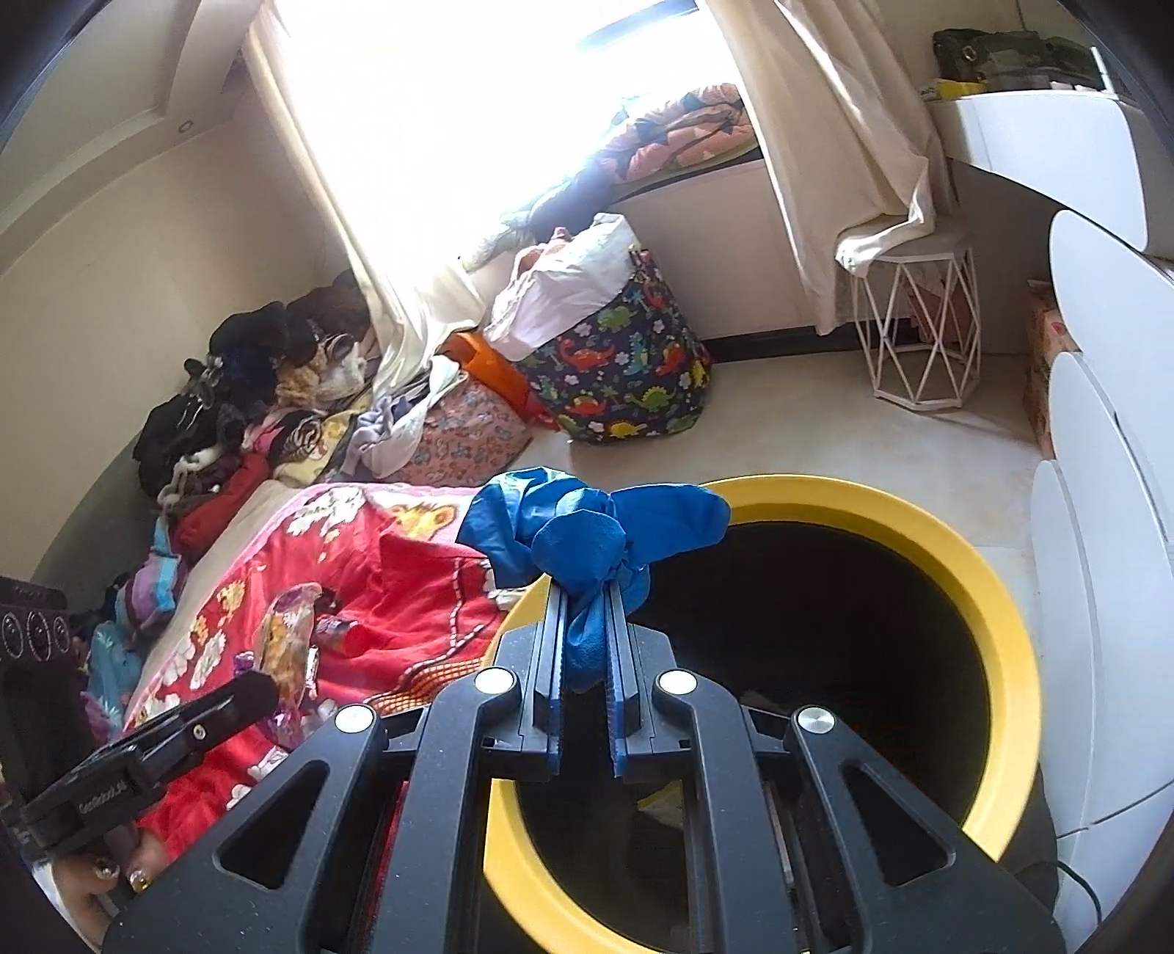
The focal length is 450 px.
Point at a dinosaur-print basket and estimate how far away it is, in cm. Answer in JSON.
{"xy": [629, 372], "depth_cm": 118.7}
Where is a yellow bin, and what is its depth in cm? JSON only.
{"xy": [858, 518], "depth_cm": 21.8}
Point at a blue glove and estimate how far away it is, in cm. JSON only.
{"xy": [609, 541], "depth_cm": 11.7}
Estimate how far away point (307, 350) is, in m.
1.53
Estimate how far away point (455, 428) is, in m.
1.49
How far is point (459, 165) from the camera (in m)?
1.67
